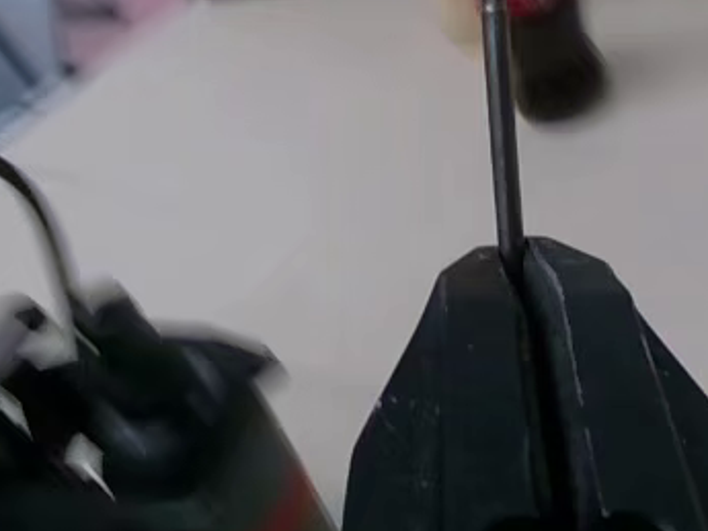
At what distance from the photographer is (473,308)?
0.076 m

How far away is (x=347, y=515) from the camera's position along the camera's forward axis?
6.1 centimetres

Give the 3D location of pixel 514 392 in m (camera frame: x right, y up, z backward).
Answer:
(0.013, -0.010, -0.066)

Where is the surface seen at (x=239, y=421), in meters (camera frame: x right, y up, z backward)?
(-0.025, -0.034, -0.186)

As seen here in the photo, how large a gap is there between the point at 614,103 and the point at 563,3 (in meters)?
0.078

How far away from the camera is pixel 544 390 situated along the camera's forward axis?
7.2 cm

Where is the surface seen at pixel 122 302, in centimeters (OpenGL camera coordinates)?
(-4.8, -0.8, -17.7)

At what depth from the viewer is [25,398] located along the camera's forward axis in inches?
8.46

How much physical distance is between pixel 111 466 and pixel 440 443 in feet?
0.445

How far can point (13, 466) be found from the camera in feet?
0.673

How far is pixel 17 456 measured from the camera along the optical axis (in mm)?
206

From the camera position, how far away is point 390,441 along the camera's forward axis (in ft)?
0.215

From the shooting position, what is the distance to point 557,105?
0.449 m

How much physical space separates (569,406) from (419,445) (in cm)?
1.3

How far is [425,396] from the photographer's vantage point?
2.68 inches
